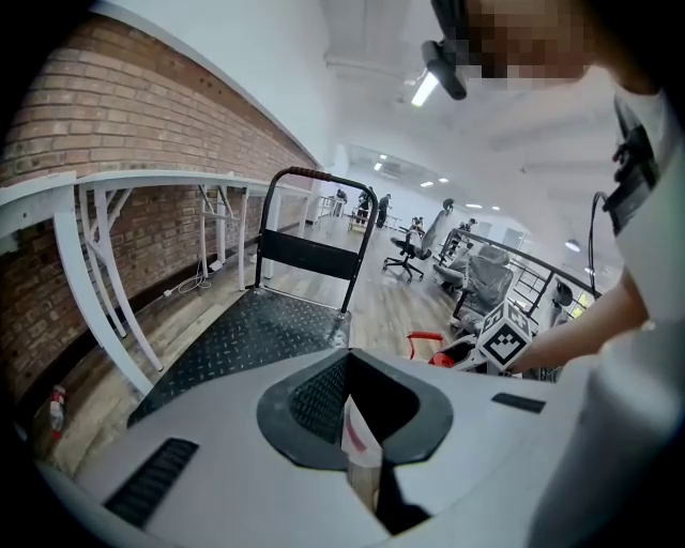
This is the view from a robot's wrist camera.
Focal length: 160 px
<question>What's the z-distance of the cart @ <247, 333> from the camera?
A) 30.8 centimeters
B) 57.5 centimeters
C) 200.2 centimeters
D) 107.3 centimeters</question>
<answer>B) 57.5 centimeters</answer>
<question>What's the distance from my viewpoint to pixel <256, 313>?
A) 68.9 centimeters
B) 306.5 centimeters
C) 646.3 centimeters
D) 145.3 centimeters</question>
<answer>A) 68.9 centimeters</answer>
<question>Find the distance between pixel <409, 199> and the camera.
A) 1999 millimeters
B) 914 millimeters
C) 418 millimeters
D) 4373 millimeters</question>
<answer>D) 4373 millimeters</answer>
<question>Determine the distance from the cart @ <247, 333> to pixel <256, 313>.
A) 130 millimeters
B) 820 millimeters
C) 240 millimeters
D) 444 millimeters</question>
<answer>A) 130 millimeters</answer>
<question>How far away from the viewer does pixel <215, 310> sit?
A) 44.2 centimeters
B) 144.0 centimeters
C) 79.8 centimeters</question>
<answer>C) 79.8 centimeters</answer>
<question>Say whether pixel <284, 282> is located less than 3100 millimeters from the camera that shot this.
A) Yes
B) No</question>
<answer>A) Yes</answer>
